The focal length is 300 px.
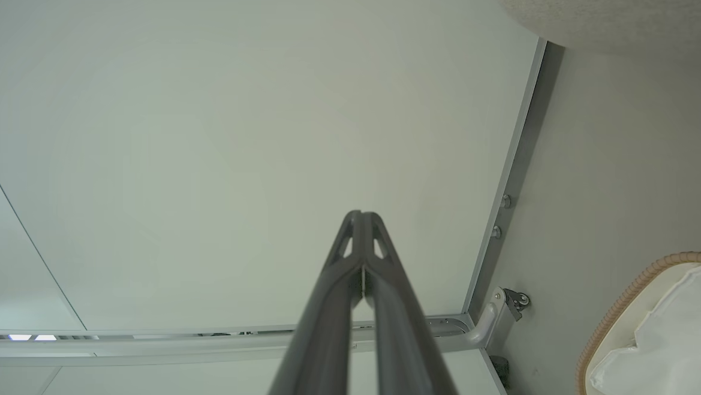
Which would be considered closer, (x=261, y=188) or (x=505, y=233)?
(x=261, y=188)

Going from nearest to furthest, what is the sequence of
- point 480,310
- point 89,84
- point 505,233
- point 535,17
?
point 535,17 < point 89,84 < point 505,233 < point 480,310

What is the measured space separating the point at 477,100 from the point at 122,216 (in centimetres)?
84.9

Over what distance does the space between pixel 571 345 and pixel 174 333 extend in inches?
41.18

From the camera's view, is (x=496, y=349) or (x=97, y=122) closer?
(x=97, y=122)

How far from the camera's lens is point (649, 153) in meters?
0.436

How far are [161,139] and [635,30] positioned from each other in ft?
2.382

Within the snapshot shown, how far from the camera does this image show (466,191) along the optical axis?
0.723m

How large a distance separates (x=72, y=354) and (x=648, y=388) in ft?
4.114

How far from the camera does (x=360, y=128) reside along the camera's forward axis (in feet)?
2.070

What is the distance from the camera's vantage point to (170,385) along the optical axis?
0.734m

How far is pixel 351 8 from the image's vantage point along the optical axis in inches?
20.72

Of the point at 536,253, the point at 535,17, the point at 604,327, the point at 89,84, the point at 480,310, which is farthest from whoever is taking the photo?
the point at 480,310

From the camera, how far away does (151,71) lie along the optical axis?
0.551 meters

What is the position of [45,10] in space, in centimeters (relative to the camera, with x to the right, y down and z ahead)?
(-54.3, -33.3, 48.8)

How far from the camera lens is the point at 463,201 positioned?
737 millimetres

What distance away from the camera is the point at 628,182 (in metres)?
0.472

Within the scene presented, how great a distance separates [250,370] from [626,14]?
37.04 inches

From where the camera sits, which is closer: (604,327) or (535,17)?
(535,17)

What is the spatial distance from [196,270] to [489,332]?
0.794 metres

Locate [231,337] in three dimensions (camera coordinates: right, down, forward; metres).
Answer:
(-0.344, 0.405, 0.846)

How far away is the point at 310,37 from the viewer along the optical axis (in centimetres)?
54.4

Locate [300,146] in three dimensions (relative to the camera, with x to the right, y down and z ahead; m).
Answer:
(-0.108, -0.111, 0.641)
